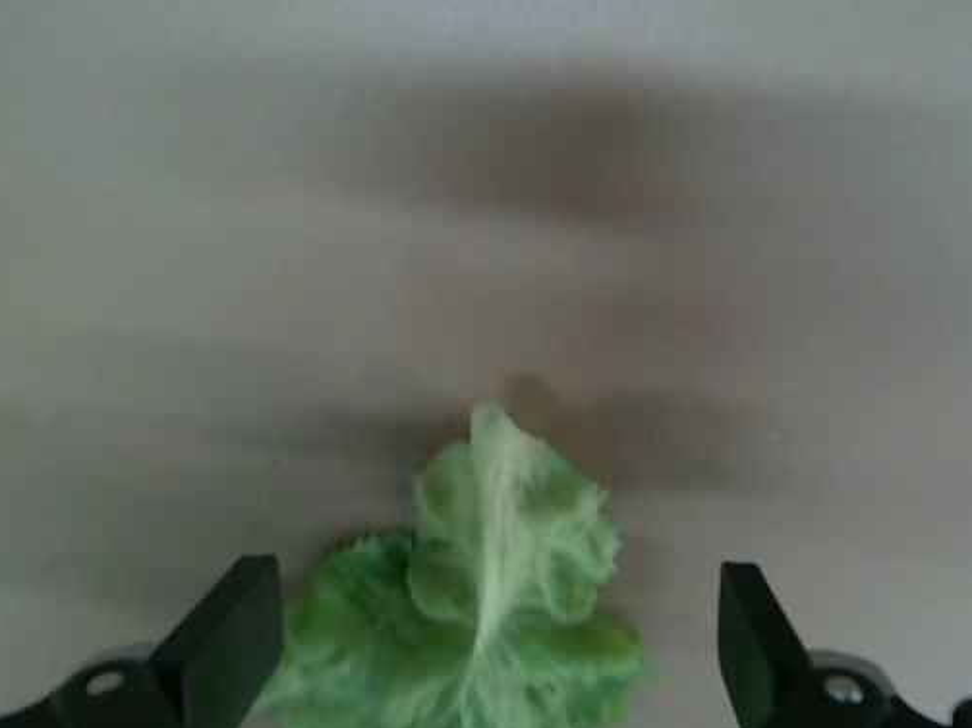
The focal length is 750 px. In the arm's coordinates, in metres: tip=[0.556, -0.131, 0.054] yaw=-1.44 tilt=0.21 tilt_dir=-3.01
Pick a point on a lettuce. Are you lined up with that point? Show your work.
Lettuce: pixel (486, 651)
Going straight down, the gripper lands at: (512, 501)
Error right in the image ≈ -0.009 m
Error up in the image ≈ -0.056 m
Image right, in the arm's axes = (cos(yaw), sin(yaw)) = (cos(-1.44), sin(-1.44)) = (0.130, -0.991)
Image up, in the arm's axes = (-sin(yaw), cos(yaw)) = (0.991, 0.130)
Move = error right × image right + error up × image up = -0.009 × (0.130, -0.991) + (-0.056) × (0.991, 0.130) = (-0.057, 0.002) m
New position = tip + move = (0.556, -0.131) + (-0.057, 0.002) = (0.499, -0.129) m
Length of the move = √((-0.057)² + 0.002²) = 0.057 m
Lined up (within 0.02 m)? 0.057 ≥ 0.02, so no
